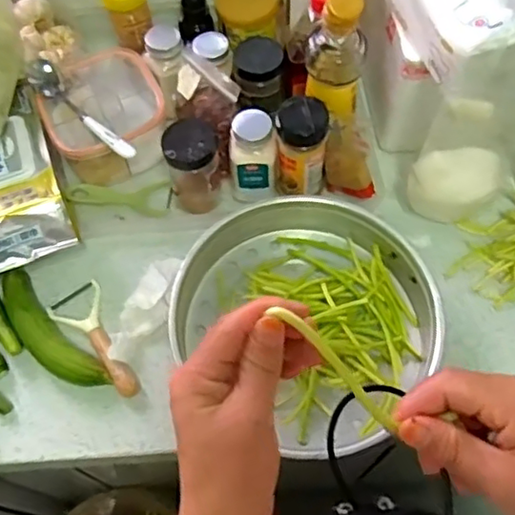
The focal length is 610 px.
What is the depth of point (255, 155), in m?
0.663
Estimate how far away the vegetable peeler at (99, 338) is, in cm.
63.8
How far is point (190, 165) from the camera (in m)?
0.659
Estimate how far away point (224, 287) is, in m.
0.586
